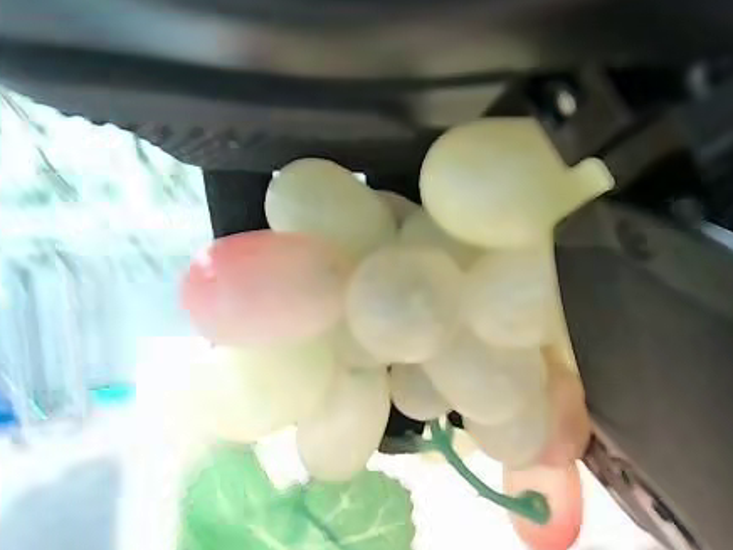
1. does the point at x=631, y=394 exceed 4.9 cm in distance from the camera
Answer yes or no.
yes
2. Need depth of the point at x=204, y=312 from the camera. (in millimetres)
81 mm
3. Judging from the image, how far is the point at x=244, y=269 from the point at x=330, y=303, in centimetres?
1.5 cm
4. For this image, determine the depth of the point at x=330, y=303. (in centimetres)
8.6 cm
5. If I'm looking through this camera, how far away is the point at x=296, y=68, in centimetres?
5.5 cm
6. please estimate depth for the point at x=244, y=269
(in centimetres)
8.1 cm
